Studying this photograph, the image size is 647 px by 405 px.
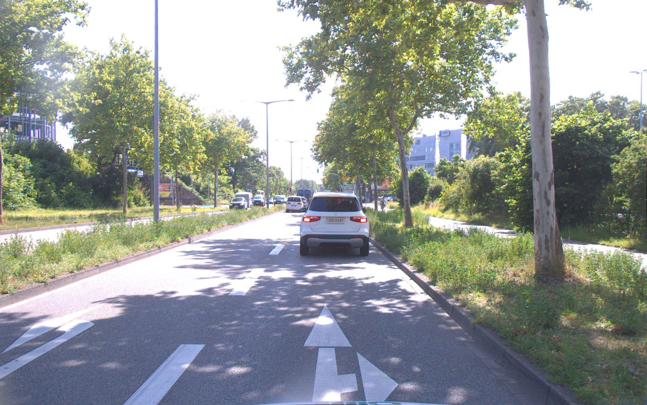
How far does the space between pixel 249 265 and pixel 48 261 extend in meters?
4.10

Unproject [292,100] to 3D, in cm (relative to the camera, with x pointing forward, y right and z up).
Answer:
(5163, -345, 888)

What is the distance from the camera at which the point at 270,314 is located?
23.3 ft

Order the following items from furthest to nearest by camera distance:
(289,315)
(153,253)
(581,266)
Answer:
(153,253) → (581,266) → (289,315)

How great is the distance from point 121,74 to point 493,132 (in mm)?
24721

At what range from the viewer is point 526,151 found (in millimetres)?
25067

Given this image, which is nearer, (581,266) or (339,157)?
(581,266)

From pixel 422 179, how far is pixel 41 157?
44.3 m

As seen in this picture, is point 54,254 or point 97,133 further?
point 97,133

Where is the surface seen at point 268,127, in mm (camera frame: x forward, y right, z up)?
(51811, -5798, 6508)

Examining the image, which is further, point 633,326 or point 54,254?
point 54,254

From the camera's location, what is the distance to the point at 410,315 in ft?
23.3

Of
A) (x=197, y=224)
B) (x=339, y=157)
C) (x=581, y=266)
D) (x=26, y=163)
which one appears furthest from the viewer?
(x=339, y=157)

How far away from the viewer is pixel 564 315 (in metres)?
6.63

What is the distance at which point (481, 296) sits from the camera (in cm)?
757

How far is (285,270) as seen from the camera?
37.6 ft

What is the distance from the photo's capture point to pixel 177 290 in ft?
29.3

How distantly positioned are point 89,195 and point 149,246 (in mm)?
49329

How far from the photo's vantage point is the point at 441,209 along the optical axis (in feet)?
164

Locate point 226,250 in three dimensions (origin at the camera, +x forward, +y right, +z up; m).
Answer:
(15.57, -2.91, -1.41)

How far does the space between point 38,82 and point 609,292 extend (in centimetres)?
2426

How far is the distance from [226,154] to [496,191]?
4273 centimetres

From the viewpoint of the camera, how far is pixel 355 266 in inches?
478
